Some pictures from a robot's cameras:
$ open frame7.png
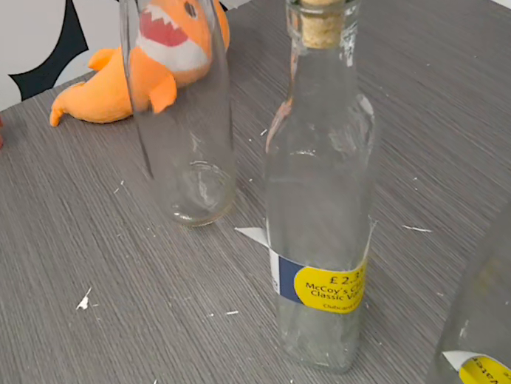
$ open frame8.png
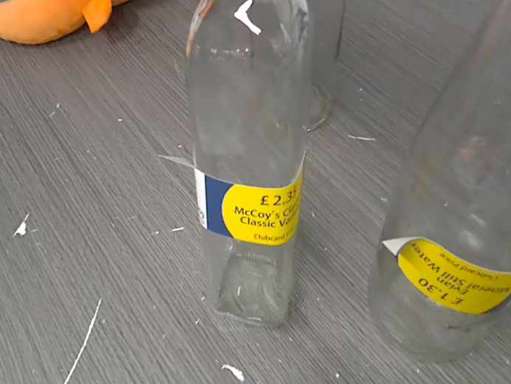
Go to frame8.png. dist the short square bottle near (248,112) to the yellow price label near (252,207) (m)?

0.053 m

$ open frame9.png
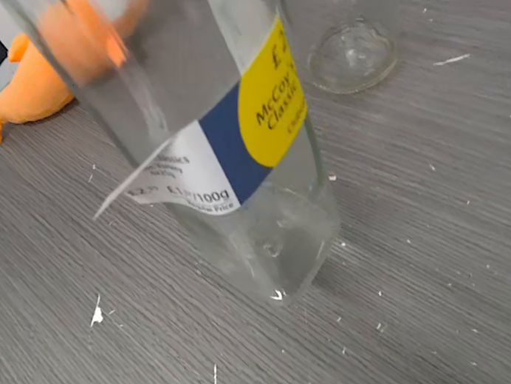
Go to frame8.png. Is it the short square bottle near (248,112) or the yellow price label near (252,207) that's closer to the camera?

the short square bottle

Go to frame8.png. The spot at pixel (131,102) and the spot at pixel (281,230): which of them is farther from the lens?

the spot at pixel (131,102)

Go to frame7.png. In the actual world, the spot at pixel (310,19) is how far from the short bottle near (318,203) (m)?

0.087 m

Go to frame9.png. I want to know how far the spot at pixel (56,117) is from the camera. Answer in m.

0.473 m

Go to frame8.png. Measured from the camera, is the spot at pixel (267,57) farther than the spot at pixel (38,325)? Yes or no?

no

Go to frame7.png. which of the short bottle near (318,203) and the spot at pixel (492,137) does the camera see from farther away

the spot at pixel (492,137)

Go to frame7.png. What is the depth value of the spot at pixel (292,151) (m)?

0.233 m

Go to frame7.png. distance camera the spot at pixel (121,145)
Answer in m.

0.545 m

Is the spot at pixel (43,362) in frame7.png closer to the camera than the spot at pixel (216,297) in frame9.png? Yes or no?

no

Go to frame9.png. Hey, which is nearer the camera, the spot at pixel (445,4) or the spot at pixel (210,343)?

the spot at pixel (210,343)

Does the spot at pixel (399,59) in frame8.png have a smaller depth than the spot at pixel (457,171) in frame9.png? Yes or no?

no

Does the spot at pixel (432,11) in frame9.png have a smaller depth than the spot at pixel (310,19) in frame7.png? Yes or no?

no

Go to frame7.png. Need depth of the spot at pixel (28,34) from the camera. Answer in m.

0.628 m

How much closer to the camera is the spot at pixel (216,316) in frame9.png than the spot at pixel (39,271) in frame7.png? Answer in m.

0.141 m

